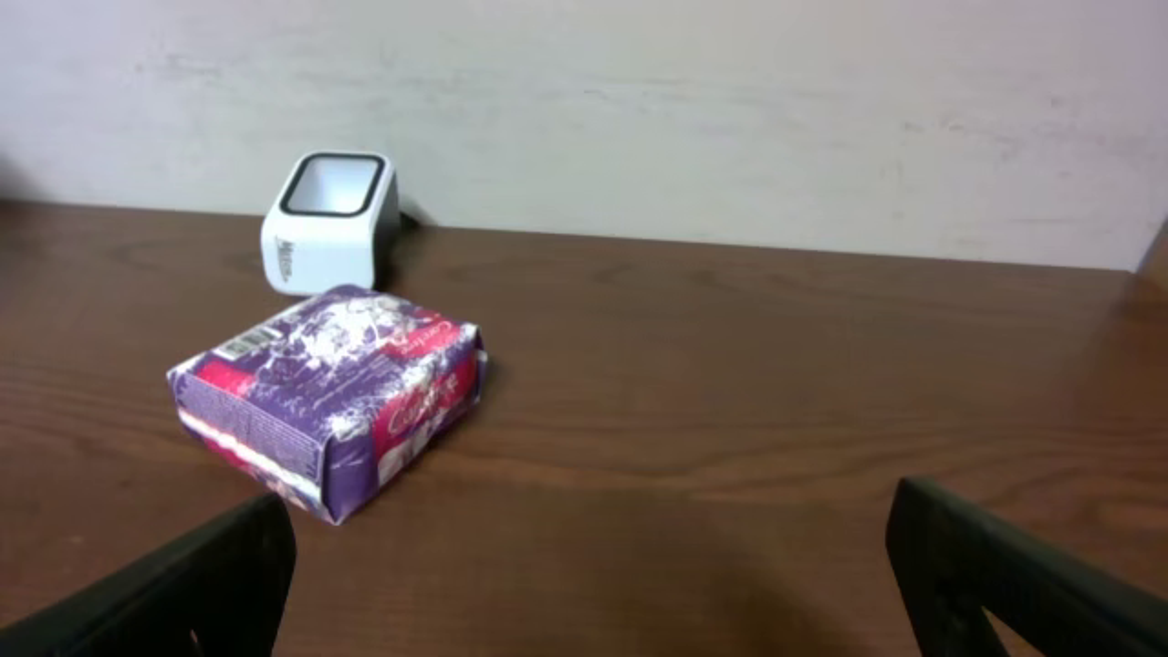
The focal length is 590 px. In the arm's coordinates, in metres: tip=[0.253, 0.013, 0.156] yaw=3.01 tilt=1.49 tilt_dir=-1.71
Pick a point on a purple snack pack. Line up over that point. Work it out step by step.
Purple snack pack: at (318, 400)
Going straight down, the gripper lands: below the image
Offset right in the image ≈ -0.121 m
Offset up in the image ≈ 0.162 m
Image right, in the arm's axes = (cos(yaw), sin(yaw)) = (cos(3.01), sin(3.01)) = (-0.991, 0.131)
Image up, in the arm's axes = (-sin(yaw), cos(yaw)) = (-0.131, -0.991)
Move = offset right · image right + offset up · image up = -0.121 · (-0.991, 0.131) + 0.162 · (-0.131, -0.991) = (0.099, -0.176) m
Target = tip + move = (0.253, 0.013) + (0.099, -0.176) = (0.352, -0.163) m
Distance to move = √(0.099² + (-0.176)²) = 0.202 m
Lined up already (within 0.02 m)? 0.202 ≥ 0.02, so no
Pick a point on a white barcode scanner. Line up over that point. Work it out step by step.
White barcode scanner: at (331, 221)
Going straight down, the gripper lands: below the image
Offset right in the image ≈ -0.190 m
Offset up in the image ≈ 0.369 m
Image right, in the arm's axes = (cos(yaw), sin(yaw)) = (cos(3.01), sin(3.01)) = (-0.991, 0.131)
Image up, in the arm's axes = (-sin(yaw), cos(yaw)) = (-0.131, -0.991)
Move = offset right · image right + offset up · image up = -0.190 · (-0.991, 0.131) + 0.369 · (-0.131, -0.991) = (0.140, -0.391) m
Target = tip + move = (0.253, 0.013) + (0.140, -0.391) = (0.393, -0.378) m
Distance to move = √(0.140² + (-0.391)²) = 0.415 m
Lined up already (within 0.02 m)? 0.415 ≥ 0.02, so no
